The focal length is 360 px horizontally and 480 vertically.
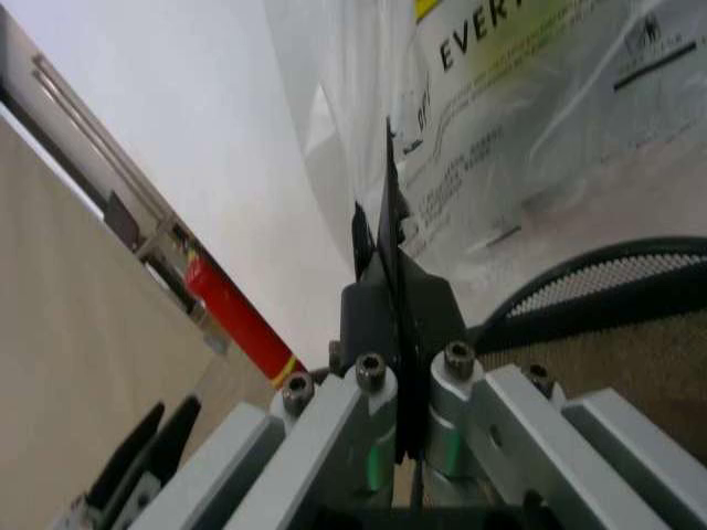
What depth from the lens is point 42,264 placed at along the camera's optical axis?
5.296 ft

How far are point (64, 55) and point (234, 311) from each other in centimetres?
55.0

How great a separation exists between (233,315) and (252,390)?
1.652 feet

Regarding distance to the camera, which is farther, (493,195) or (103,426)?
(103,426)

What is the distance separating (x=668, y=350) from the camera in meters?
0.439

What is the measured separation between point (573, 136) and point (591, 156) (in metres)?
0.022

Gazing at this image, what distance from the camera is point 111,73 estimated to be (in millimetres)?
691

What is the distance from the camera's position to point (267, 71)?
533 millimetres

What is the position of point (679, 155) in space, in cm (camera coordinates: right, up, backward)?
(29.4, 7.6, -31.4)

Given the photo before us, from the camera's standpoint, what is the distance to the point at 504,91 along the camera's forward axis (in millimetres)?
340

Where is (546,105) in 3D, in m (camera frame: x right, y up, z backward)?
(0.186, 0.115, -0.334)

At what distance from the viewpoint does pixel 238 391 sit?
59.21 inches

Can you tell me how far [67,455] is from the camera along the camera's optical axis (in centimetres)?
159.0

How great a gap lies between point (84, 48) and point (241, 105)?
358 mm

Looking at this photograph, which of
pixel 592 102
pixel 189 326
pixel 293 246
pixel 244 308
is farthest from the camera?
pixel 189 326

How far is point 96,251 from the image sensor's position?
1775 mm

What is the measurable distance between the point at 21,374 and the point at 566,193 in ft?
6.612

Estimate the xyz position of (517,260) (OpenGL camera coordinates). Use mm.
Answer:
(190, 8, -400)

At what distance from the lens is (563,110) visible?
0.331 m

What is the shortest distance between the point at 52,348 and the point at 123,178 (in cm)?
201.1

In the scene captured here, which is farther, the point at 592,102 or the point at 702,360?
the point at 702,360

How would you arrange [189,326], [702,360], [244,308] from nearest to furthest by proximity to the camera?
[702,360] < [244,308] < [189,326]
